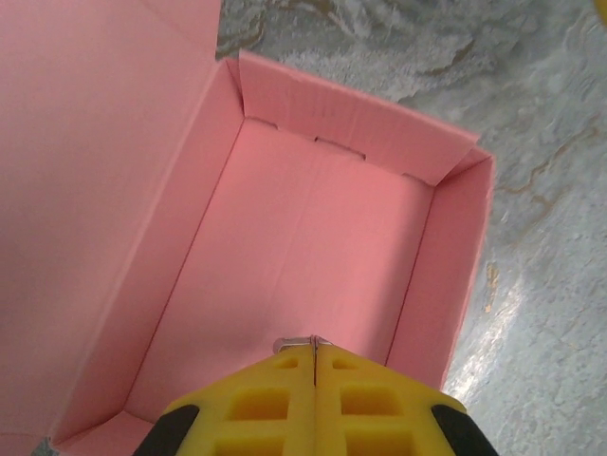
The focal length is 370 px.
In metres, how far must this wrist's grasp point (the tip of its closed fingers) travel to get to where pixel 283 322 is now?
0.072

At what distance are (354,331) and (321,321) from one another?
15 mm

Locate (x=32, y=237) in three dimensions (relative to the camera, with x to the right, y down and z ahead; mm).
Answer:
(-78, 3, 104)

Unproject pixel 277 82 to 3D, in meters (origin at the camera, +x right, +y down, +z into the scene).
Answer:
(-0.012, -0.058, 0.147)

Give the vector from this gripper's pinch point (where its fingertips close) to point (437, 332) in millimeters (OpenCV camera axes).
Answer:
(48, 4, 47)

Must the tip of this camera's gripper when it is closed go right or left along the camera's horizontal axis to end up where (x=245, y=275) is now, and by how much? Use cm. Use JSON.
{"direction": "left", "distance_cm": 2.9}

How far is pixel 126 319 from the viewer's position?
0.134m

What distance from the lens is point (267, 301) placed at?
0.164 metres

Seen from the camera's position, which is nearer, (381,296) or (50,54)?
(50,54)

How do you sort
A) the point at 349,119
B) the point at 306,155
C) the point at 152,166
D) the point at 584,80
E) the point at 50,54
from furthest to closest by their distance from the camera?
the point at 584,80, the point at 306,155, the point at 349,119, the point at 152,166, the point at 50,54

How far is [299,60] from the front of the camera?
191 mm

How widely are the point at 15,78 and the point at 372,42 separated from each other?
160 mm

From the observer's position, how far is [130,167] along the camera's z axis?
123 mm

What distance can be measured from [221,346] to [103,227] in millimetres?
70

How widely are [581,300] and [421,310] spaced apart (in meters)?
0.086

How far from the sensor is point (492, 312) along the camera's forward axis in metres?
0.171

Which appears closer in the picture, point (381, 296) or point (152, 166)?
point (152, 166)

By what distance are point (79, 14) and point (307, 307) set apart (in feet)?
0.428

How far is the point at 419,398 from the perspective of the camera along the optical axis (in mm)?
65

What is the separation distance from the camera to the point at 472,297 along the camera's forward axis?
0.172 m

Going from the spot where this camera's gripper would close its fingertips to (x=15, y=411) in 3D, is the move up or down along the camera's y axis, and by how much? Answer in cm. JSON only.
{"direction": "down", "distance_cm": 1.8}

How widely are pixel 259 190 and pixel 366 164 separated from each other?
5.3 cm

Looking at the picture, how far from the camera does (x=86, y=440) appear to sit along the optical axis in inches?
4.90

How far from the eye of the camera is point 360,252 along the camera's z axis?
0.562 ft

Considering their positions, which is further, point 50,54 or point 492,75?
point 492,75

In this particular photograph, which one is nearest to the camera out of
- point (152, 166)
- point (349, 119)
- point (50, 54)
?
point (50, 54)

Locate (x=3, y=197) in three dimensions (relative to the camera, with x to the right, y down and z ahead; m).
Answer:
(-0.080, -0.008, 0.097)
